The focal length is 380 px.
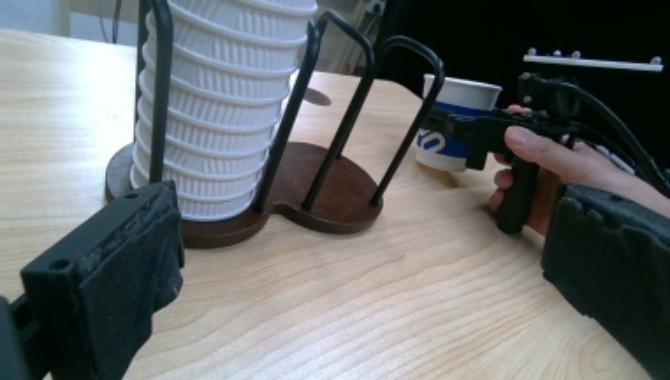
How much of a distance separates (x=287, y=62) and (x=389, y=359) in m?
0.167

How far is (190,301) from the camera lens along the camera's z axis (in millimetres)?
193

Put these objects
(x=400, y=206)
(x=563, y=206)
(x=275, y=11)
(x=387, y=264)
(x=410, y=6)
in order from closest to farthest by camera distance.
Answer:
(x=563, y=206)
(x=275, y=11)
(x=387, y=264)
(x=400, y=206)
(x=410, y=6)

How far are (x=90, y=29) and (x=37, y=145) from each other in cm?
135.0

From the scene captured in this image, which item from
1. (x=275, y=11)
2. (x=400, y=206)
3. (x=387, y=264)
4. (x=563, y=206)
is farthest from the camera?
(x=400, y=206)

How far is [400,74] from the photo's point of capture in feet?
5.121

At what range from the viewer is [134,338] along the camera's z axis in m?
0.072

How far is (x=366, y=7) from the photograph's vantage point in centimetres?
179.0

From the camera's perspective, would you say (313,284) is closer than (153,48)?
No

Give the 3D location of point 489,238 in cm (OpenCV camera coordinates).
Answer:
(14.5, 4.5, 36.2)

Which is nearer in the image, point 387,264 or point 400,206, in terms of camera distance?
point 387,264

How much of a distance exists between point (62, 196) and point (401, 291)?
0.217 metres

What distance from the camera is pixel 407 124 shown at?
0.536 m

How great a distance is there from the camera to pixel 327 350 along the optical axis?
0.200 metres

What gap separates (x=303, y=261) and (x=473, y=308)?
0.127 metres

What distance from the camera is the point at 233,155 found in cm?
20.3

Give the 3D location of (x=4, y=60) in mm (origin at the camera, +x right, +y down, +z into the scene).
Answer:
(-267, -104, 298)

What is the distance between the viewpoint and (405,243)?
30.5 cm

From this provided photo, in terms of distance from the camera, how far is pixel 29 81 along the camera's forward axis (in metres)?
0.288

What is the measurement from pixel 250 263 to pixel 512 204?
0.261 metres

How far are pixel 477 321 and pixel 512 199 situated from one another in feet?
0.489

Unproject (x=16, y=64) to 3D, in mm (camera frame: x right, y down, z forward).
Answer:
(-260, -103, 301)

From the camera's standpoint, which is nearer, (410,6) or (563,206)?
(563,206)
